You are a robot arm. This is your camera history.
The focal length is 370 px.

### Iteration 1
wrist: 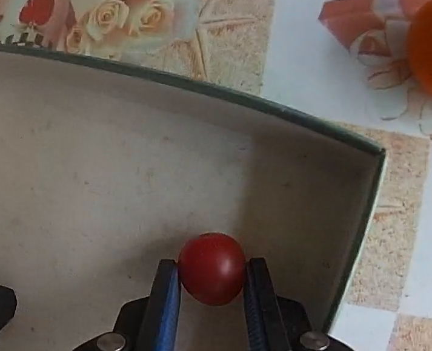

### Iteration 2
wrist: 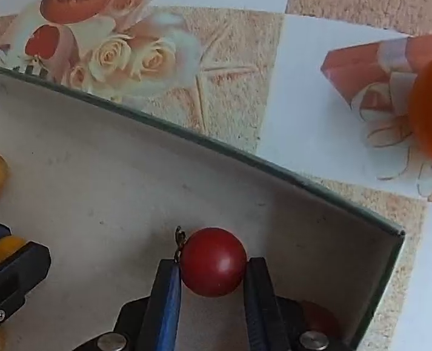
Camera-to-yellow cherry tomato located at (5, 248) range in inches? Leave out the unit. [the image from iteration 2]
5.6
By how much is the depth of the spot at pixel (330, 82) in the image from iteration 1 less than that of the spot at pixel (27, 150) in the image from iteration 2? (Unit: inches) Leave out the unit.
1.4
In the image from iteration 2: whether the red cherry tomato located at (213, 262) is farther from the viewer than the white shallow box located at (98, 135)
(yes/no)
no
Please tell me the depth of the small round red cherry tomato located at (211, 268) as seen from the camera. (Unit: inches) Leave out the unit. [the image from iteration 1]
4.3
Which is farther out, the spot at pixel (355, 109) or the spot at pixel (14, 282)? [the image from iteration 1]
spot at pixel (14, 282)
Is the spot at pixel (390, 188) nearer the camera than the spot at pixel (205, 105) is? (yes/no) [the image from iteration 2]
yes
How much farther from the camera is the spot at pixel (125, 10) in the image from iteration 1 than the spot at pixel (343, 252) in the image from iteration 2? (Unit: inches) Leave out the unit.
1.4
